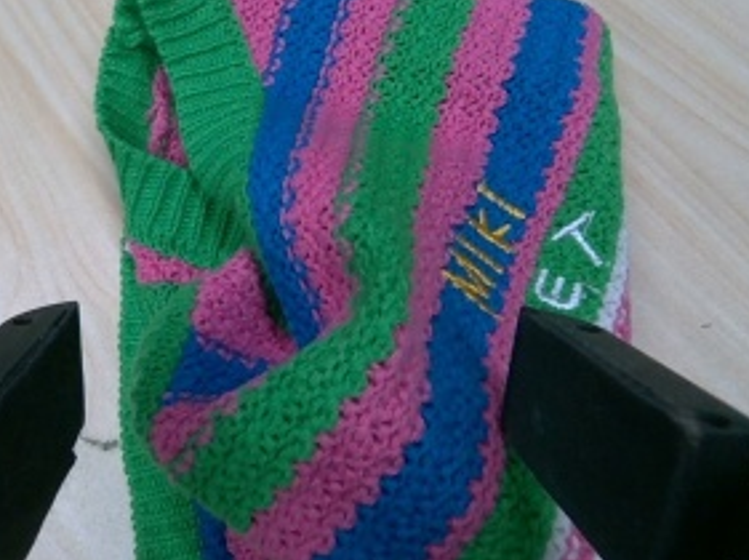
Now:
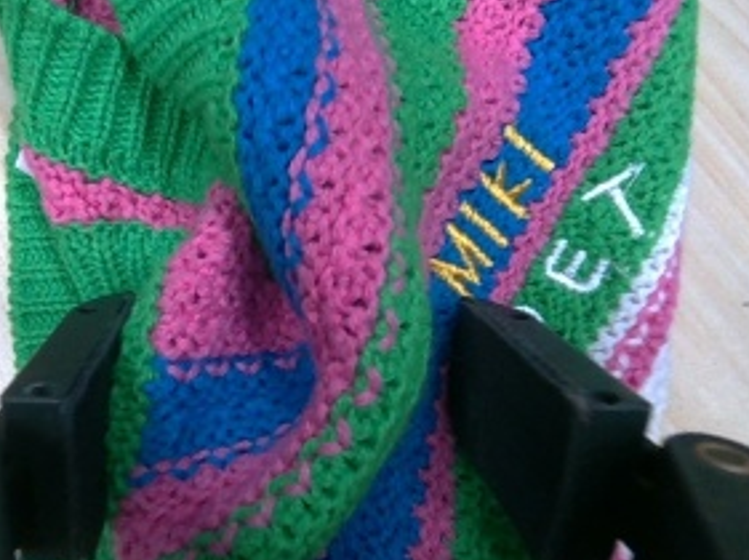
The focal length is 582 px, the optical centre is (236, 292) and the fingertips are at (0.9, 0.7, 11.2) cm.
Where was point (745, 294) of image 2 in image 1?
[703, 318]
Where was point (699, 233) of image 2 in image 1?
[658, 269]
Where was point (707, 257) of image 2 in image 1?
[667, 288]
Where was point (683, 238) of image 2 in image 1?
[633, 268]
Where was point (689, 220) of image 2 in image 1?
[645, 257]
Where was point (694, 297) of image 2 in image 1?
[656, 321]
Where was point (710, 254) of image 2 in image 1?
[669, 286]
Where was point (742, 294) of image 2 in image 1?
[700, 318]
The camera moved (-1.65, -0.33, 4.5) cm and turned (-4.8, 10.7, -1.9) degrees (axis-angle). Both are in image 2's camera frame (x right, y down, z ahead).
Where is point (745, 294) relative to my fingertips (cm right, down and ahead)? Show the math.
Match in image 1: (703, 318)
Lens distortion: small
Without the rotation = (703, 318) rotated by (4.8, -10.7, 1.9) degrees = (545, 281)
Parallax in x = 545 − 745 = -200 px
Pixels from centre = 545 − 236 = 309 px
Depth = (focal length × move right − pixels from centre × move ahead) / parallax = (582 × (-1.65) − 309 × 4.5) / (-200) = (-960.3 − 1390.5) / (-200) = -2350.8 / (-200) = 11.8 cm
Right of the camera = (x − centre x) × depth / focal length = (745 − 236) × 11.8 / 582 = 10.3 cm
Down from the camera = (y − centre y) × depth / focal length = (294 − 292) × 11.8 / 582 = 0.0 cm
From the fingertips = (right, down, depth) − fingertips = (10.3, 0.0, 11.8) − (0.9, 0.7, 11.2) = (9.4, -0.7, 0.6) cm
Between the fingers? no
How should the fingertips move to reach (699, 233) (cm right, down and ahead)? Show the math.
Match in image 1: (658, 269)
Lens distortion: small
Without the rotation = (658, 269) rotated by (4.8, -10.7, 1.9) degrees = (513, 236)
Parallax in x = 513 − 699 = -186 px
Pixels from centre = 513 − 236 = 277 px
Depth = (focal length × move right − pixels from centre × move ahead) / parallax = (582 × (-1.65) − 277 × 4.5) / (-186) = (-960.3 − 1246.5) / (-186) = -2206.8 / (-186) = 11.9 cm
Right of the camera = (x − centre x) × depth / focal length = (699 − 236) × 11.9 / 582 = 9.5 cm
Down from the camera = (y − centre y) × depth / focal length = (233 − 292) × 11.9 / 582 = -1.2 cm
From the fingertips = (right, down, depth) − fingertips = (9.5, -1.2, 11.9) − (0.9, 0.7, 11.2) = (8.6, -1.9, 0.7) cm
Between the fingers? no
